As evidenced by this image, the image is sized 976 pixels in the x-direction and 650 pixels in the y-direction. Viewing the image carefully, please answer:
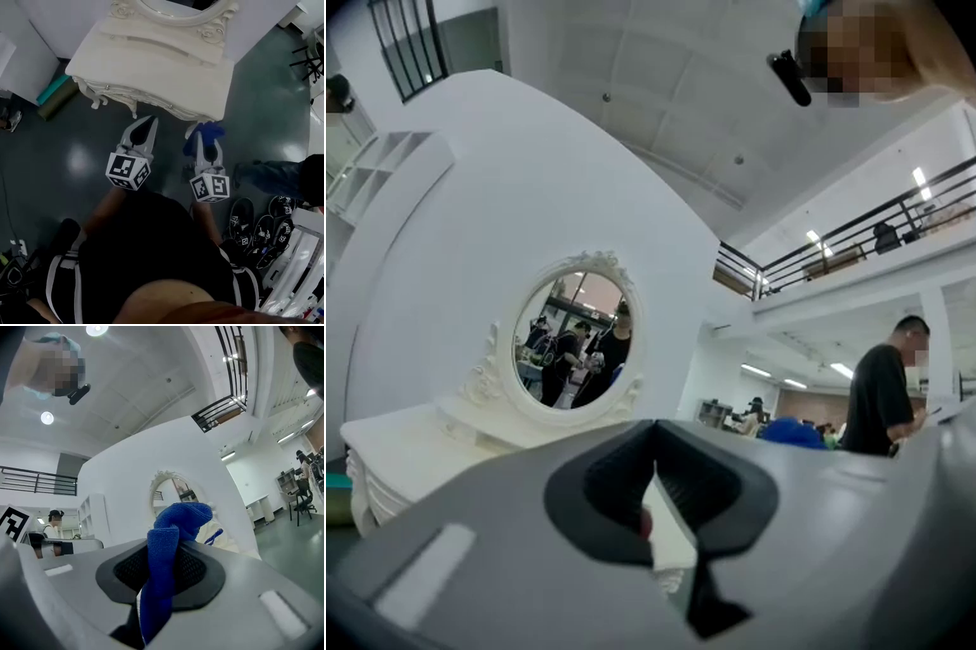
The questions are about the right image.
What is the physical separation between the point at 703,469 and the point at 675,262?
92.1 centimetres

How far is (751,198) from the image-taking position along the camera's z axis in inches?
146.13

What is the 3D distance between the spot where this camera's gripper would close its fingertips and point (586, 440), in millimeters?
47

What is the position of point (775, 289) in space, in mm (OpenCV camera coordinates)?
(2186, -622, 3042)

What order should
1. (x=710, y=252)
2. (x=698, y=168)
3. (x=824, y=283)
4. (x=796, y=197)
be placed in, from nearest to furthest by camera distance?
(x=710, y=252)
(x=824, y=283)
(x=796, y=197)
(x=698, y=168)

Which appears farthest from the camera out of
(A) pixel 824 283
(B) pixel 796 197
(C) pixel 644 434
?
(B) pixel 796 197

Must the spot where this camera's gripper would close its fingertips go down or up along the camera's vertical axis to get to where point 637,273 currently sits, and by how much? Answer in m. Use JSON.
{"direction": "up", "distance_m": 0.281}

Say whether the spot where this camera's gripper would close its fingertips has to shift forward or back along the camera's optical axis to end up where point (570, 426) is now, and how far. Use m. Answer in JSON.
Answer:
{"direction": "forward", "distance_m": 0.515}

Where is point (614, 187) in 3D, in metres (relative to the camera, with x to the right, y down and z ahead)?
(-0.189, -0.733, 0.885)

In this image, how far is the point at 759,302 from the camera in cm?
286.7

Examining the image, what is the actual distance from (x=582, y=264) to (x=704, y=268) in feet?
2.00

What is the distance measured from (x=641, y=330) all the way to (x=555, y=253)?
19.12 inches

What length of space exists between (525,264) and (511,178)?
1.851 feet

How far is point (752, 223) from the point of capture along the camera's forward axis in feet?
12.33

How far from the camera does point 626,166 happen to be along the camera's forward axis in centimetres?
93.7

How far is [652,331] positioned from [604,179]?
2.809 feet

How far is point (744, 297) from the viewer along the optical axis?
9.828 ft

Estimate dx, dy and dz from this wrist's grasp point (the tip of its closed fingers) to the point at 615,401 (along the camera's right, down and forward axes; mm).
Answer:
(-136, 228, 573)

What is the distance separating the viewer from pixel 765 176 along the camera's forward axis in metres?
3.14

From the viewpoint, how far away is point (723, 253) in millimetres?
3152

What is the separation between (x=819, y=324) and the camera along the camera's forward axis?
2.19 metres

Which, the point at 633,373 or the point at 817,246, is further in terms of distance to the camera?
the point at 817,246

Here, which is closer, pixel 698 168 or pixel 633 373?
pixel 633 373

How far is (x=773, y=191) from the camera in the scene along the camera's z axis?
10.070 ft

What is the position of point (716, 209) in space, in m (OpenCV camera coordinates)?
(1.574, -2.798, 4.097)

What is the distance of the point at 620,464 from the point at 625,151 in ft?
4.78

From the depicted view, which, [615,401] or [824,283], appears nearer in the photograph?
[615,401]
